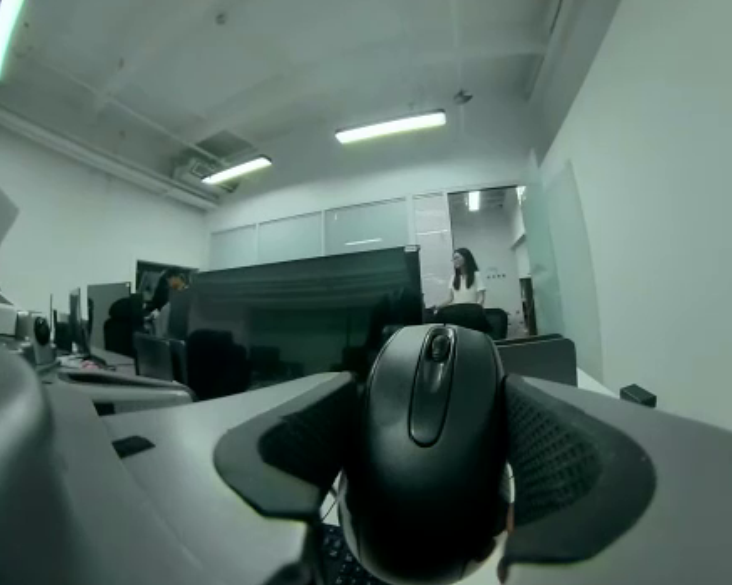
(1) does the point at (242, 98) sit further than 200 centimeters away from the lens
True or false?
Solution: True.
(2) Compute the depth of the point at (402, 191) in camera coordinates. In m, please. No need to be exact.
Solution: 3.25 meters.
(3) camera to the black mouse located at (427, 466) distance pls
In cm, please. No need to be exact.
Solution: 7 centimeters.
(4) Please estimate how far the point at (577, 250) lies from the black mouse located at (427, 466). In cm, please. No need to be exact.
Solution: 264 centimeters.
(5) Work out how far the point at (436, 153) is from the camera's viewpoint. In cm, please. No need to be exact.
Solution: 309 centimeters.
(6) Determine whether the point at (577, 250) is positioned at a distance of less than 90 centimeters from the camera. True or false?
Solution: False.
